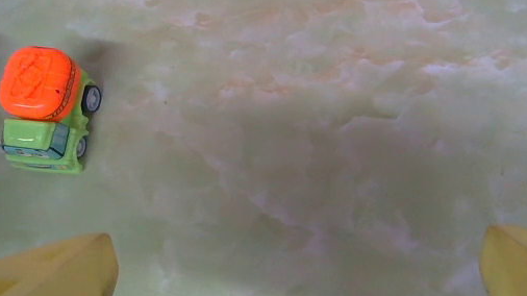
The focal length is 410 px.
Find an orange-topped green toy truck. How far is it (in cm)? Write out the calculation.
Pixel: (50, 95)
Edge pixels: (41, 168), (56, 49)
Size in the image = √((56 - 41)² + (168 - 49)²) = 120 px
True size ≈ 5.1 cm
Distance from the camera = focal length · true size / size in the image = 410 · 5.1 / 120 = 17.4 cm
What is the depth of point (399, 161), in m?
0.18
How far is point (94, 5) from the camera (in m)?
0.21
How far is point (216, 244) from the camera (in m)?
0.17
